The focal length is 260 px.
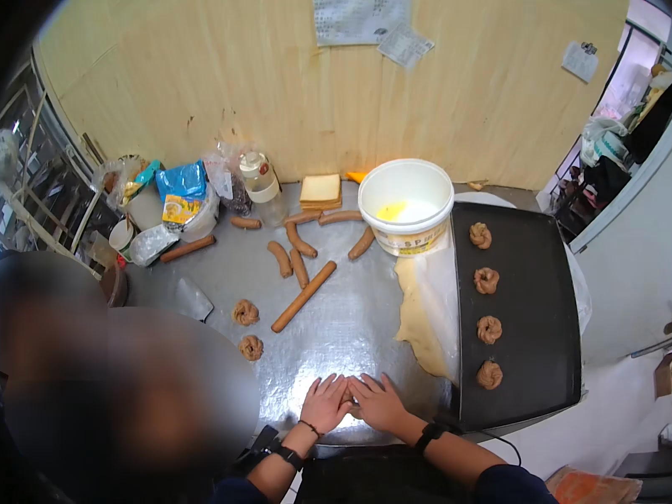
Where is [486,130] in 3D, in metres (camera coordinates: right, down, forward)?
(0.442, -0.371, 0.617)

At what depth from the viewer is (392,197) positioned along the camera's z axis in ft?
2.513

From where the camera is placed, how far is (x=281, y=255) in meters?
0.728

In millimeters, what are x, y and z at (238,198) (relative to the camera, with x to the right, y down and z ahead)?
(-325, -175, 798)

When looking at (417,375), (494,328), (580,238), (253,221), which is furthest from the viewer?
(580,238)

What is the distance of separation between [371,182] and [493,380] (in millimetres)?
655

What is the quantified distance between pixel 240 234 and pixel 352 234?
0.362 m

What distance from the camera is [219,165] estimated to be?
2.354 feet

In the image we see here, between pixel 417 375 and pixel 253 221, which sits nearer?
pixel 417 375

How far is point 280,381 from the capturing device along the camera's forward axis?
57.7 cm

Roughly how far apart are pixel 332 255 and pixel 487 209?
0.490 metres

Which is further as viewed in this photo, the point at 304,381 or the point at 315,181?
the point at 315,181

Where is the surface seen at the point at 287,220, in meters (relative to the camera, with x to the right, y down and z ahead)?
(-0.149, -0.094, 0.772)

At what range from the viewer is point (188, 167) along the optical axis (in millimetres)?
757

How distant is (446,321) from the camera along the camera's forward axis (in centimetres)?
55.1

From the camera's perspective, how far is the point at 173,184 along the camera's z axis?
0.735 meters

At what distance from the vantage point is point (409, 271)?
665mm

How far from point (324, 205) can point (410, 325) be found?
43.4cm

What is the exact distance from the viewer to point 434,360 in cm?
54.3

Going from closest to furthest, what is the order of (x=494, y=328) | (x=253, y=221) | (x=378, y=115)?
(x=494, y=328) → (x=378, y=115) → (x=253, y=221)

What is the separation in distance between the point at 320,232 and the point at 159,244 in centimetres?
64.3

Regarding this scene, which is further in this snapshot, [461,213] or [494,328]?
[461,213]

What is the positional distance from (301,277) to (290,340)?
171 mm
